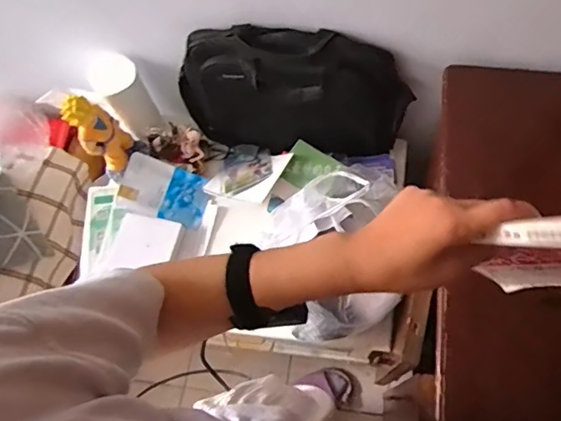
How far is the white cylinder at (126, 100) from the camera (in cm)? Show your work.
Endpoints: (100, 54), (144, 138)
Physical size ≈ 18.6 cm
Size in the image = √((144 - 100)² + (138 - 54)²) = 95 px
Focal length ≈ 510 px
Distance from the camera = focal length · physical size / size in the image = 510 · 18.6 / 95 = 99.9 cm
